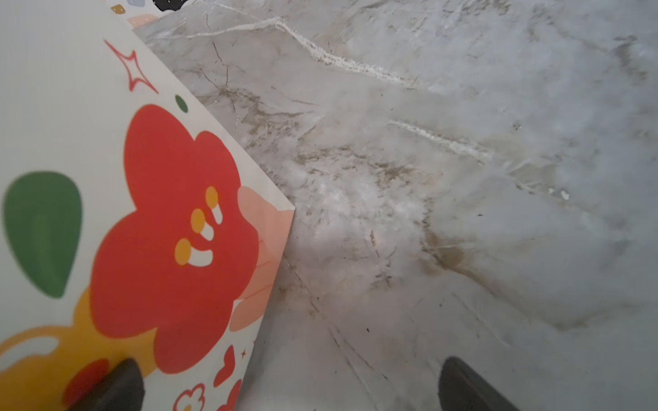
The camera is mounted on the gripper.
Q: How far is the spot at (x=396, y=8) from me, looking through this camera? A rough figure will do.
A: Roughly 28 centimetres from the viewpoint.
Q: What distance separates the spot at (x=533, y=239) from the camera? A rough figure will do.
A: Maybe 17 centimetres.
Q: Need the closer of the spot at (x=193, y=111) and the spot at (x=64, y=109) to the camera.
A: Closer: the spot at (x=64, y=109)
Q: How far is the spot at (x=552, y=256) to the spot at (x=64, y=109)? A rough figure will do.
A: Around 20 centimetres, point to point.
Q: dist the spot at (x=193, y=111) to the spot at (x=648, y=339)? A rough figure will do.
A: Best guess: 20 centimetres.
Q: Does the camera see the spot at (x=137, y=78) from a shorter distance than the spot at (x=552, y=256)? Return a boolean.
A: true
